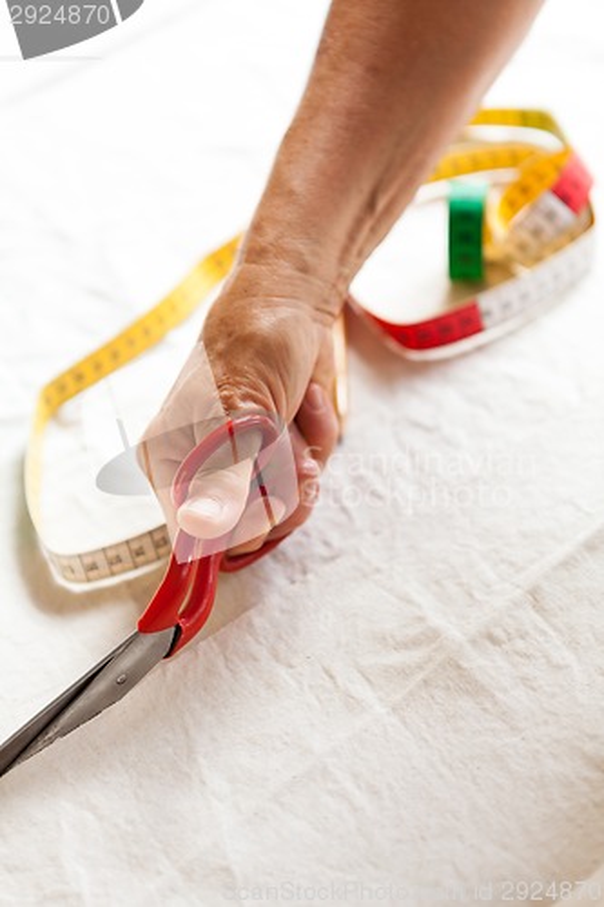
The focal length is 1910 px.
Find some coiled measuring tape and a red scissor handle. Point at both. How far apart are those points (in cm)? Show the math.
Coiled measuring tape: at (477, 240), depth ≈ 105.8 cm
Red scissor handle: at (187, 555), depth ≈ 87.6 cm
Difference in the image plane ≈ 22.3 cm
Depth difference = 105.8 − 87.6 = 18.2 cm
Straight-line distance = √(difference in the image plane² + depth difference²) = √(22.3² + 18.2²) = 28.8 cm
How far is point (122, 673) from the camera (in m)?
0.87
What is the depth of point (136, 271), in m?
1.08
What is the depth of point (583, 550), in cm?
92.1
